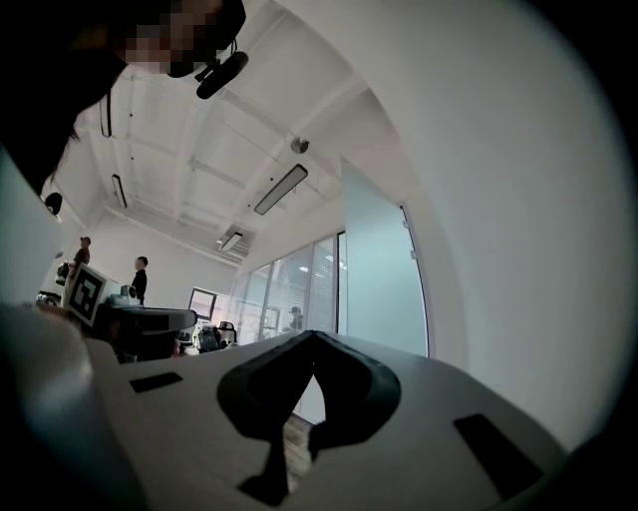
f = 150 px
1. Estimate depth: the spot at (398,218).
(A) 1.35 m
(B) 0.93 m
(A) 1.35 m
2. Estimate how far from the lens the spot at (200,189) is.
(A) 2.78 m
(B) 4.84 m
(A) 2.78 m
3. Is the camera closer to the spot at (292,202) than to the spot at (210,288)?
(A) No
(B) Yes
(B) Yes
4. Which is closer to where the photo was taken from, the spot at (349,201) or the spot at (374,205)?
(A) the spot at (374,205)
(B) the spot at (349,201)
(B) the spot at (349,201)
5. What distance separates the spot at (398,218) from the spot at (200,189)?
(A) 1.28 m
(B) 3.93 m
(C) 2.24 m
(B) 3.93 m
